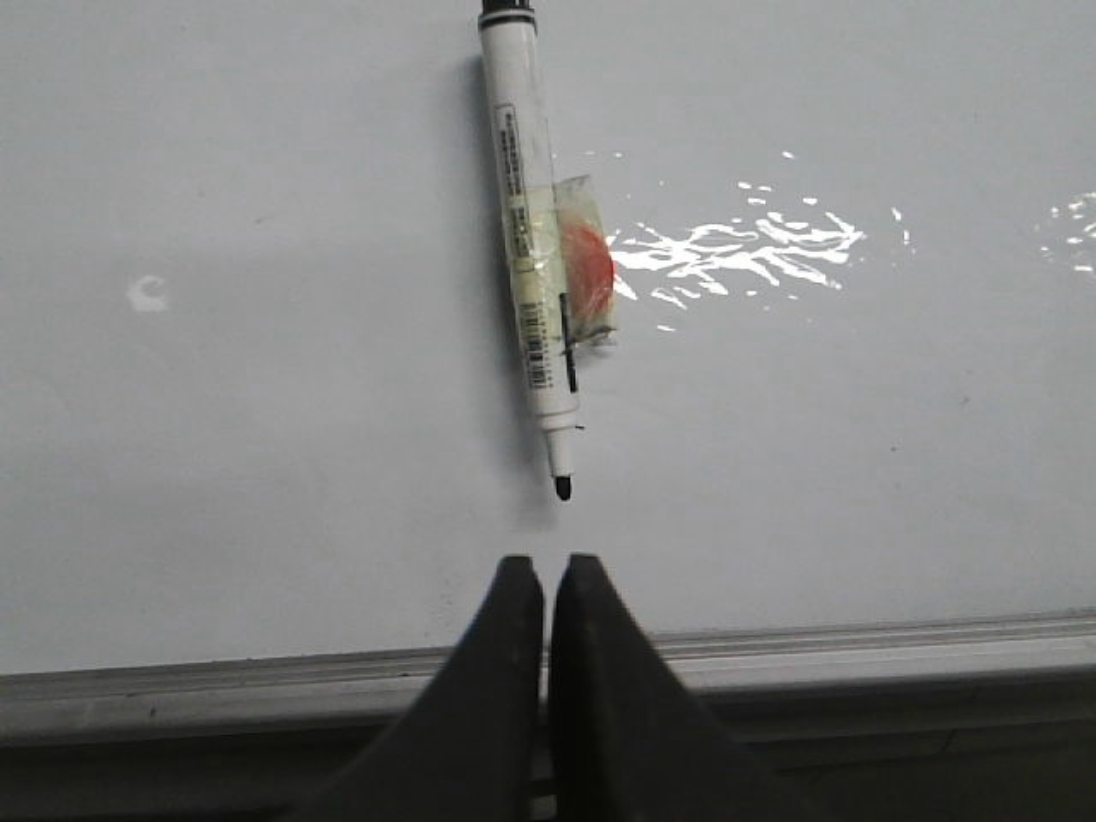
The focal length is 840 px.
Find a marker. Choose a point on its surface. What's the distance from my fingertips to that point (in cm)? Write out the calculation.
Where the fingertips would meet: pixel (546, 616), depth ≈ 11.6 cm
Marker: pixel (507, 24), depth ≈ 21.4 cm
Forward = object depth - fingertip depth = 21.4 - 11.6 = 9.8 cm
Right of the fingertips ≈ -1.0 cm
Down from the fingertips ≈ -12.2 cm
Distance = √(forward² + right² + down²) = √(9.8² + (-1.0)² + (-12.2)²) = 15.7 cm
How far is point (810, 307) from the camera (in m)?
0.253
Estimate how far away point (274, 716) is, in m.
0.259
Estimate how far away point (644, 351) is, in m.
0.253
